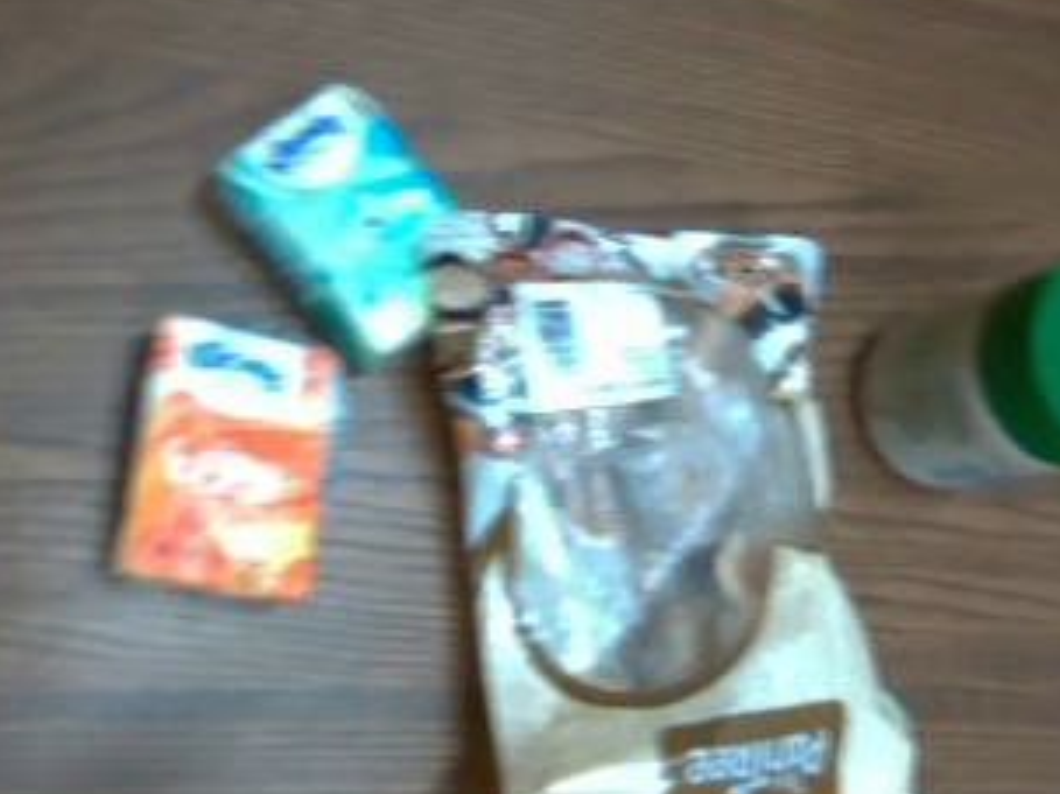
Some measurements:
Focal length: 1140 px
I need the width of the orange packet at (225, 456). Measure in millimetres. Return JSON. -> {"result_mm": 54}
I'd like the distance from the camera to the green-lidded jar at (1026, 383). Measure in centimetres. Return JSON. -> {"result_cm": 35.7}
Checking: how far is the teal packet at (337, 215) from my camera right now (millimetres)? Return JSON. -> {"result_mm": 336}
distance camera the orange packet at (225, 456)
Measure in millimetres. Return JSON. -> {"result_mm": 312}
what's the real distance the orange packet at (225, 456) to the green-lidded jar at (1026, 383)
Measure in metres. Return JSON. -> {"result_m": 0.248}
